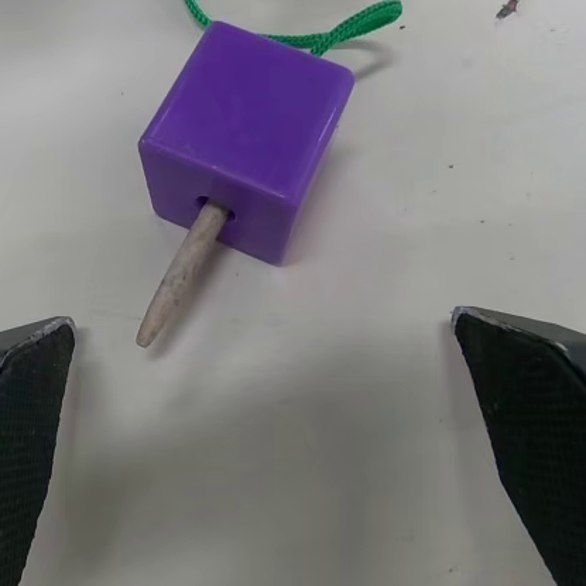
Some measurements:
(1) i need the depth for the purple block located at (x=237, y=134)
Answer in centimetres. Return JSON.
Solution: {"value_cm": 9.0}
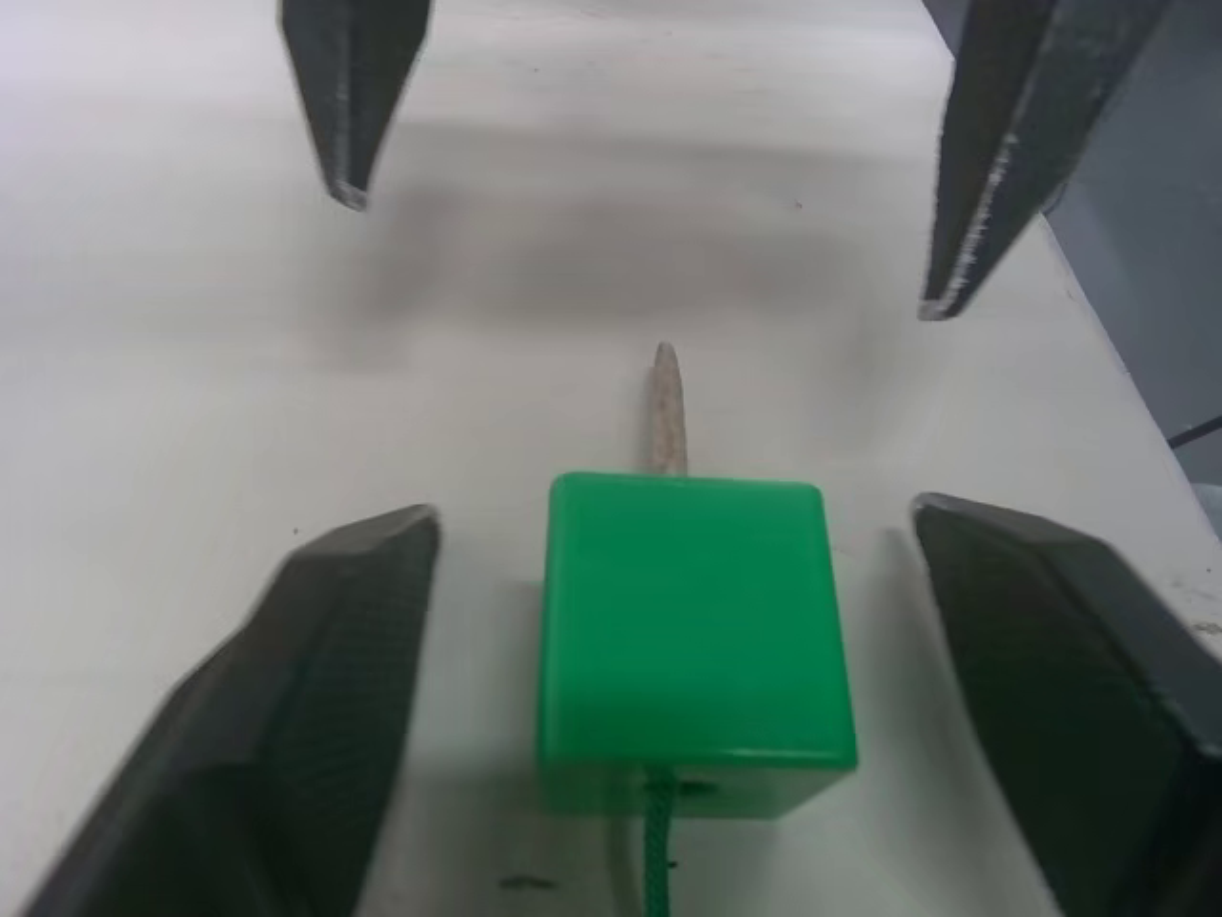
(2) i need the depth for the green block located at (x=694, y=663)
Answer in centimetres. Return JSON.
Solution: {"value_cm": 7.1}
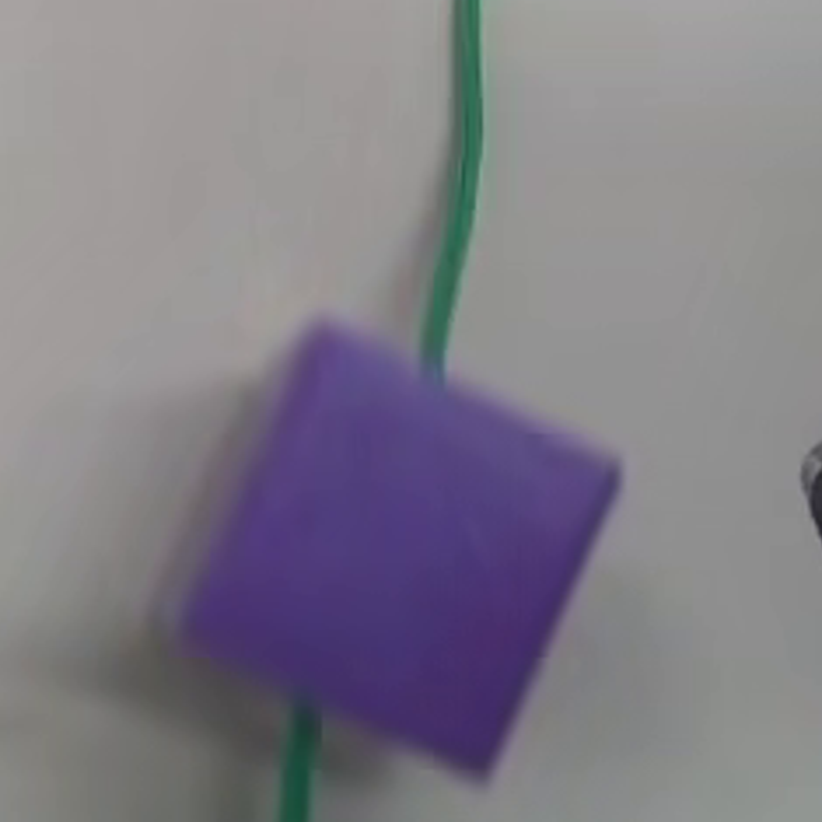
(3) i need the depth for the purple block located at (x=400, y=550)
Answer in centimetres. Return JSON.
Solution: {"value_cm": 9.7}
